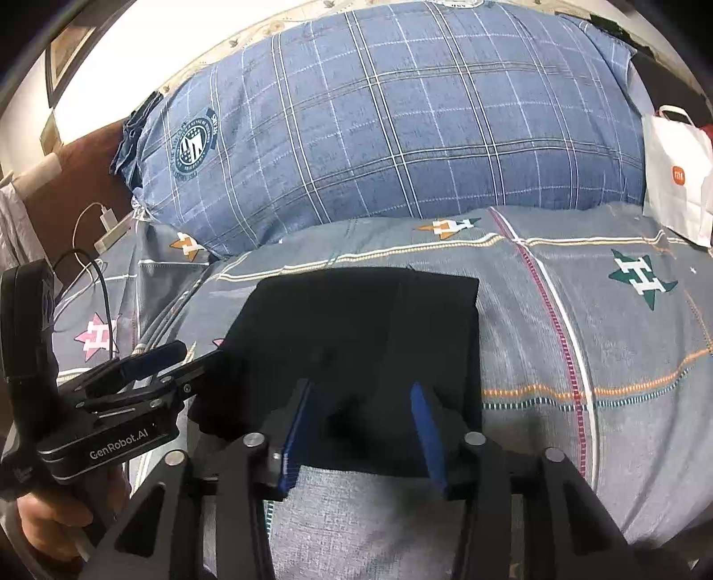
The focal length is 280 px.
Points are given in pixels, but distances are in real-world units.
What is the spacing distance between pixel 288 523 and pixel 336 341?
0.437ft

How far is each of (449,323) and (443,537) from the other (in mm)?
132

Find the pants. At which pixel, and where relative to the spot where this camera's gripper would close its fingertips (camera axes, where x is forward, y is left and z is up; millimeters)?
[357,321], offset (53, 2, 33)

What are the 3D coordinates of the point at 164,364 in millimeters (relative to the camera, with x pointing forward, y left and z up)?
(181, 157, -39)

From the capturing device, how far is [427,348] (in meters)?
0.15

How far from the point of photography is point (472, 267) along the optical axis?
0.870ft

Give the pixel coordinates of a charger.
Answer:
(109,221)

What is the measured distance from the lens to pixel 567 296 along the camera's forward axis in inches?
7.82

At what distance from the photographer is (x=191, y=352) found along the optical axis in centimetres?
29.8

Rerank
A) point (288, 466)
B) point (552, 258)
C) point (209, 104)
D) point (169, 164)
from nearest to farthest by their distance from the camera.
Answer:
point (288, 466) → point (552, 258) → point (209, 104) → point (169, 164)

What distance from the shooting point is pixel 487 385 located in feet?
0.57

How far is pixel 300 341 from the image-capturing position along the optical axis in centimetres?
18.9

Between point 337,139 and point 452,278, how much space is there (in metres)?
0.35

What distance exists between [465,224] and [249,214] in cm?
38.2

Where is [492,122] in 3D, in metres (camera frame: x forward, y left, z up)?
(0.323, -0.216, 0.311)

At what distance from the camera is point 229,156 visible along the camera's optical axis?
1.395 ft

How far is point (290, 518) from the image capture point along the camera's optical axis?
146mm

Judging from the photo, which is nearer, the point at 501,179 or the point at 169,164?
the point at 501,179

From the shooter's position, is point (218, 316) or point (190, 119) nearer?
point (218, 316)
